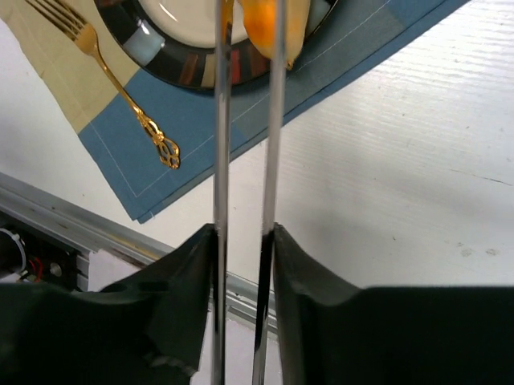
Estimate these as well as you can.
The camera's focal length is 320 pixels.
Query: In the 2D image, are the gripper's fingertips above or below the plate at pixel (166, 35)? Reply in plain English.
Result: In the 2D image, the gripper's fingertips are below the plate at pixel (166, 35).
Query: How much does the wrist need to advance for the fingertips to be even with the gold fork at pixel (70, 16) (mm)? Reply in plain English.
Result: Measured along the approach axis, the fingertips are short of the gold fork at pixel (70, 16) by 238mm.
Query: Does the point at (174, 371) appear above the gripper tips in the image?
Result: No.
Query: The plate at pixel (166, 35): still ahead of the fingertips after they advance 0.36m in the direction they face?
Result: no
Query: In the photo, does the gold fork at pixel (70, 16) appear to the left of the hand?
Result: yes
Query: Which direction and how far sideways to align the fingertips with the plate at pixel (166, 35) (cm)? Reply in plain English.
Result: In the left-right direction, the plate at pixel (166, 35) is displaced from the claw by 6.8cm left.
